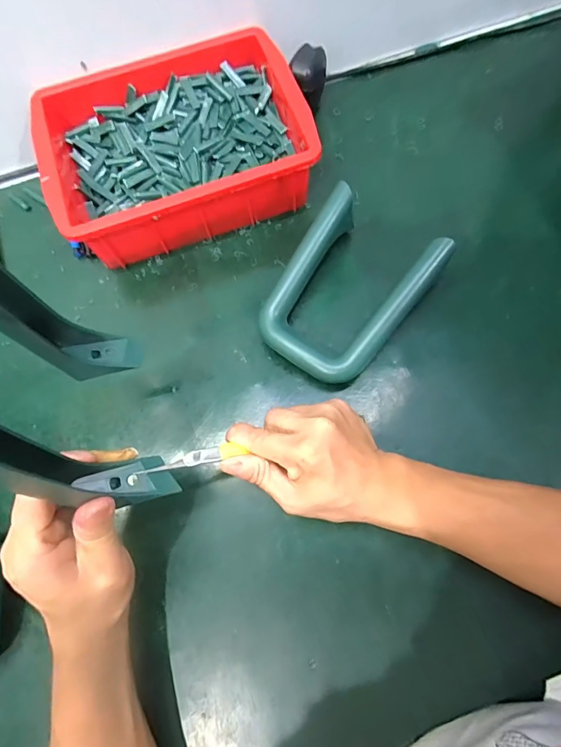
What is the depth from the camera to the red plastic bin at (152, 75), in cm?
39.6
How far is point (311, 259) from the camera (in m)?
0.320
